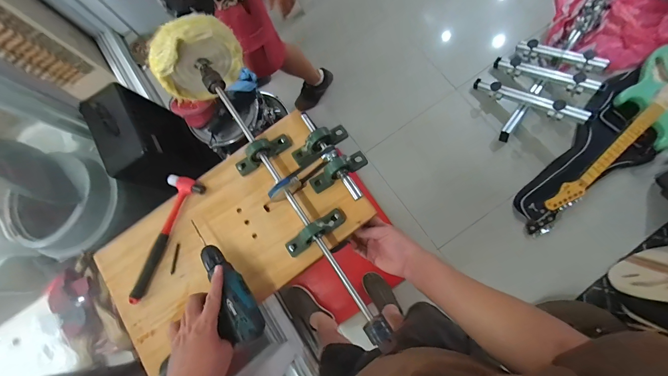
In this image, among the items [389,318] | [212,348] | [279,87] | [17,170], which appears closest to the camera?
[212,348]

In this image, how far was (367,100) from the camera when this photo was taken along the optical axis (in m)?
1.576

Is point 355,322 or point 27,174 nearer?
point 27,174

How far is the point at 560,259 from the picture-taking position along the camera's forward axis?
4.347ft

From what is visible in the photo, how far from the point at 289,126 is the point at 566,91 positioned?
1.401 metres

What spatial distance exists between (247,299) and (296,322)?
997mm

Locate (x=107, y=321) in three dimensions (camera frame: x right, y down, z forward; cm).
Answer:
(-54.0, 31.7, 69.0)

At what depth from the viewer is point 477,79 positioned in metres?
1.487

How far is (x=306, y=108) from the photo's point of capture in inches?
62.53

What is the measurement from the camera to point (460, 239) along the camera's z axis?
1343 millimetres

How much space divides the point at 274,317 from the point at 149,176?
30.65 inches

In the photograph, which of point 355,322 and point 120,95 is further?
point 355,322

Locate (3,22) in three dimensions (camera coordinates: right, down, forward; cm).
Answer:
(-148.6, -74.4, 130.4)

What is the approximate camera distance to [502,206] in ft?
4.466

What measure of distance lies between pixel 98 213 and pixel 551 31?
2173 mm

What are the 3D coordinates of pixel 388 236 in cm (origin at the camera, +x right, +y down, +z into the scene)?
(10.8, 9.5, 57.0)

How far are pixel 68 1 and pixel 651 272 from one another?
10.131ft

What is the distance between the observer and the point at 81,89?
1.641 meters

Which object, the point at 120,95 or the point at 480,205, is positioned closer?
the point at 120,95

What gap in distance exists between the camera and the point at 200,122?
1.065 metres

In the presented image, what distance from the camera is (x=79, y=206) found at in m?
0.935

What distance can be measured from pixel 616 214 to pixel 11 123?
2964mm

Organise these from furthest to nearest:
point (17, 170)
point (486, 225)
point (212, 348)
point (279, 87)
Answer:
point (279, 87), point (486, 225), point (17, 170), point (212, 348)
